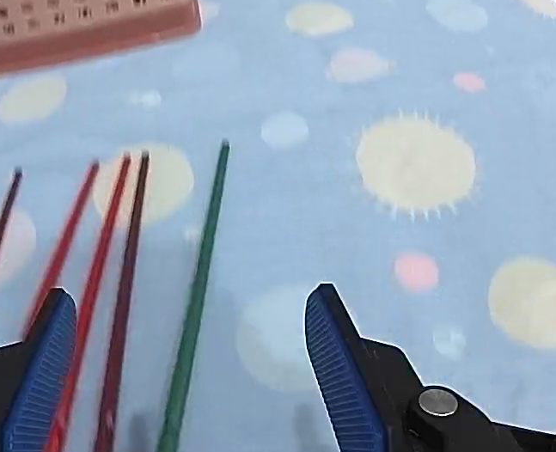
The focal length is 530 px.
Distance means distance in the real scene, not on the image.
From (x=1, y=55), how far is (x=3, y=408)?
334 mm

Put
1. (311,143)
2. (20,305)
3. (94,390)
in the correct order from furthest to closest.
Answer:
(311,143)
(20,305)
(94,390)

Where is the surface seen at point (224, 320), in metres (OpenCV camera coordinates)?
(-0.021, 0.039, 0.216)

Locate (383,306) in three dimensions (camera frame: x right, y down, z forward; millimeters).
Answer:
(44, 33, 216)

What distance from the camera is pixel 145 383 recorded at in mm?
199

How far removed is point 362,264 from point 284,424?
0.077 m

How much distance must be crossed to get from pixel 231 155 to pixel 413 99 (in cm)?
11.0

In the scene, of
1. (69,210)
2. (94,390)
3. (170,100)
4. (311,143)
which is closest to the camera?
(94,390)

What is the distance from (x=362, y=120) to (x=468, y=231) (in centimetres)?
8.7

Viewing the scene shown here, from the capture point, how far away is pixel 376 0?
36.3cm

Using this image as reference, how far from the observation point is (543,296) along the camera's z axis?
0.212m

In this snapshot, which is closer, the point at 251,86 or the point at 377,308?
the point at 377,308

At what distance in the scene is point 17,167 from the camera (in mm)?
274

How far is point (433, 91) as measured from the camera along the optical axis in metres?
0.295

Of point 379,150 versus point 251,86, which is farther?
point 251,86

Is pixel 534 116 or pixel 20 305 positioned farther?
pixel 534 116

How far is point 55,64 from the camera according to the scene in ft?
1.102

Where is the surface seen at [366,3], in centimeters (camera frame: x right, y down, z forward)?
(6.9, -15.8, 36.1)

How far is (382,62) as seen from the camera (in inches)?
12.40

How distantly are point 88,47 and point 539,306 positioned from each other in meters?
0.317

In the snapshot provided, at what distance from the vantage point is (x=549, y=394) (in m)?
0.185

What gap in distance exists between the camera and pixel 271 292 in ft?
0.732

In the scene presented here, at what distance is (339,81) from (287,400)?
0.189 m
